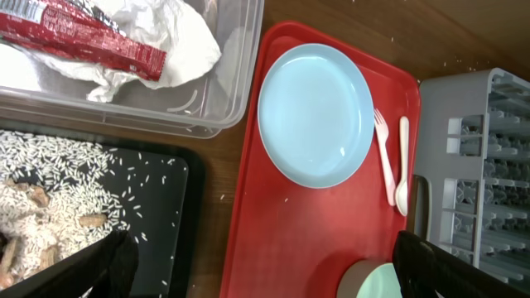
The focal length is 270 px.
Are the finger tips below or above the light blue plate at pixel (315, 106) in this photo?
Below.
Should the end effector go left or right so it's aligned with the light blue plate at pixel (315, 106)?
Right.
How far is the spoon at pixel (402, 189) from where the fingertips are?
39.0 centimeters.
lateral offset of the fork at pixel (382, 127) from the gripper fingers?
Right by 17.8 centimeters.
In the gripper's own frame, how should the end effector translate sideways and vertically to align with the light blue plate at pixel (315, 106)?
Right by 6.8 centimeters; down by 3.5 centimeters.
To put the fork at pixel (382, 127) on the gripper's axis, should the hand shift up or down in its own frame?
Down.
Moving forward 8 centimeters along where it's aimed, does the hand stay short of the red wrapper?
Yes.
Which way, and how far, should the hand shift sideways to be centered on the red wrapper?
Left by 16.8 centimeters.
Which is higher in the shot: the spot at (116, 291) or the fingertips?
The fingertips.
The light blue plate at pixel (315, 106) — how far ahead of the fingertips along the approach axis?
28.3 centimeters.
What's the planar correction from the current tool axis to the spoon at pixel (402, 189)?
Right by 21.4 centimeters; down by 16.9 centimeters.
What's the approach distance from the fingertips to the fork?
31.2 centimeters.
